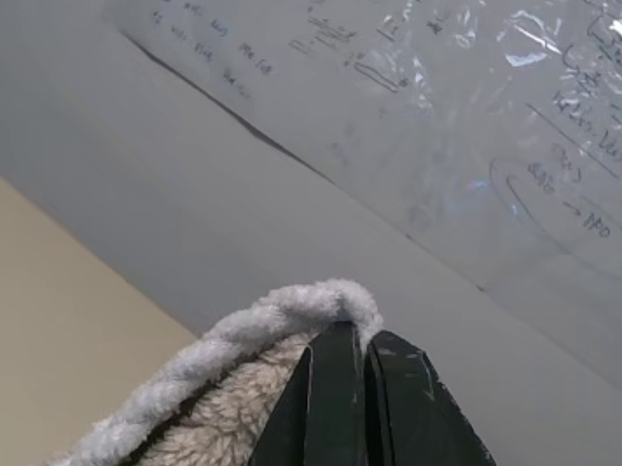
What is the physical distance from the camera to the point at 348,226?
1.239 m

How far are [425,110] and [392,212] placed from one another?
18.1 cm

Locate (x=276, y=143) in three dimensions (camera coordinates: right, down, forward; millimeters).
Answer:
(-63, -161, 1266)

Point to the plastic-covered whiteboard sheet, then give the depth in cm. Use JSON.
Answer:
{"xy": [573, 58], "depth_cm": 115.3}

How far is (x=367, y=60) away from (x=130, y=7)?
473mm

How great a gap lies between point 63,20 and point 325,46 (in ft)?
1.760

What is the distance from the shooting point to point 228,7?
1280 mm

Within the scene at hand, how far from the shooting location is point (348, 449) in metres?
0.088

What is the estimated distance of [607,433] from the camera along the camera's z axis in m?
1.149

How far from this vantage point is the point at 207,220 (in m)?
1.309

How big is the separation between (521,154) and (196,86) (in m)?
0.596

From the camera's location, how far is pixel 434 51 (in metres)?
1.199

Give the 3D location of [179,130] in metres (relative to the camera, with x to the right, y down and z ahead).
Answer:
(-0.250, -0.194, 1.314)

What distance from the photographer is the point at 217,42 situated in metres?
1.286

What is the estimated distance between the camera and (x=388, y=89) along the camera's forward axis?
47.89 inches
